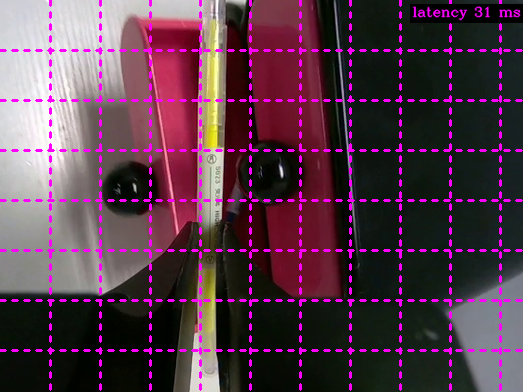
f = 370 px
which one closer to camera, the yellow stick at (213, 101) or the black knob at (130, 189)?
yellow stick
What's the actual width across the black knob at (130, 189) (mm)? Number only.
29
